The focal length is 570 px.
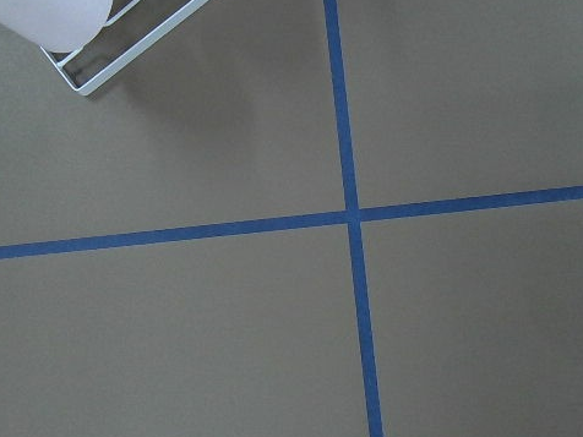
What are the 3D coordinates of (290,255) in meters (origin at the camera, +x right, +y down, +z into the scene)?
(0.000, 0.028, 0.437)

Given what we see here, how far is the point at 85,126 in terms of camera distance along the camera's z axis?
46.2cm

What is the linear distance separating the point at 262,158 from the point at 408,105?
11.9cm

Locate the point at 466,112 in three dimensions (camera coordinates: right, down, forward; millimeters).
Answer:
(133, -81, 431)

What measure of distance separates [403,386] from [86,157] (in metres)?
0.30

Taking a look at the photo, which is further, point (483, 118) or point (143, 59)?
point (143, 59)

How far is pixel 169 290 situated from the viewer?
1.458ft

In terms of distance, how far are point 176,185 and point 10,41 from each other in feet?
0.62

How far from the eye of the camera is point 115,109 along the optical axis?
0.46m

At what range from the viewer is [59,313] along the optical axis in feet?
1.48

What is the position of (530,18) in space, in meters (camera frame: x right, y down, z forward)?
(0.183, -0.152, 0.432)

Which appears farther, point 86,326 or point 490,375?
point 86,326

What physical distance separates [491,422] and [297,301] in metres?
0.17

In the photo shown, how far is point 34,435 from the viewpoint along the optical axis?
1.466ft

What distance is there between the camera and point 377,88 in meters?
0.44

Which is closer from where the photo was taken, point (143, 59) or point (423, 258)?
point (423, 258)

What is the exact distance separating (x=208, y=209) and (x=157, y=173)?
5.1 cm

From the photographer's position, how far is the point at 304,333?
431 mm

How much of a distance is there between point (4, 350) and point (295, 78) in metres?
0.32

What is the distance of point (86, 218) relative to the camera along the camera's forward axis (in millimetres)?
456

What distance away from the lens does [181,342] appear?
440mm
